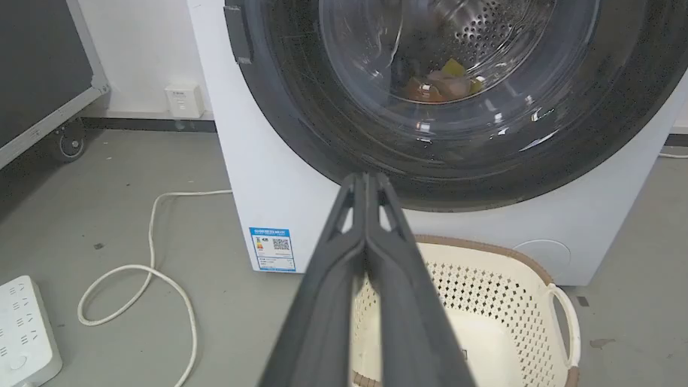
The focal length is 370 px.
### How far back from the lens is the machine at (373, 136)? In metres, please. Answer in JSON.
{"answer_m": 0.475}

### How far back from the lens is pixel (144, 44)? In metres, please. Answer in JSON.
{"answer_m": 1.055}

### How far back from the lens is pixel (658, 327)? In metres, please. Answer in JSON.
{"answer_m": 0.601}

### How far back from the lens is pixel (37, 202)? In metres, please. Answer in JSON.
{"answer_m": 0.975}

